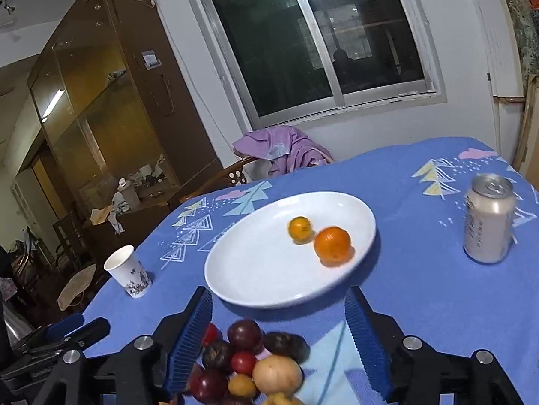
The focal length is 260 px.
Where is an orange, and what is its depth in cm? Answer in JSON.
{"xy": [331, 243], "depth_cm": 31.8}
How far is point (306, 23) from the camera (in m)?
1.147
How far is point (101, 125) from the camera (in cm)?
137.6
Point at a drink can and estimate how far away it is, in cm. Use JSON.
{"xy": [491, 199], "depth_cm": 20.7}
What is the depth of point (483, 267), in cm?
24.1
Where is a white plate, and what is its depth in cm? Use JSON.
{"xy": [255, 265], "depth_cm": 39.9}
